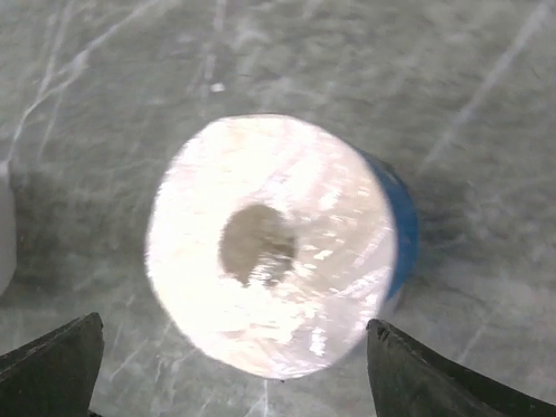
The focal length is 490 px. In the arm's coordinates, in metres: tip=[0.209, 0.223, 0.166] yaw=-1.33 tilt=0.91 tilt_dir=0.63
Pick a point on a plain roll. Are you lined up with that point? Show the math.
Plain roll: at (271, 246)
Where the gripper would land, going straight down: (290, 307)
Gap right in the picture ≈ -0.009 m
Gap up in the picture ≈ 0.024 m
Picture right, in the arm's axes = (cos(yaw), sin(yaw)) = (cos(-1.33), sin(-1.33)) = (0.238, -0.971)
Picture up, in the arm's axes = (-sin(yaw), cos(yaw)) = (0.971, 0.238)
Move = gap right × picture right + gap up × picture up = -0.009 × (0.238, -0.971) + 0.024 × (0.971, 0.238) = (0.021, 0.014) m
Goal = tip + move = (0.209, 0.223) + (0.021, 0.014) = (0.230, 0.237) m
Distance to move = √(0.021² + 0.014²) = 0.025 m
Lined up (within 0.02 m)? 0.025 ≥ 0.02, so no
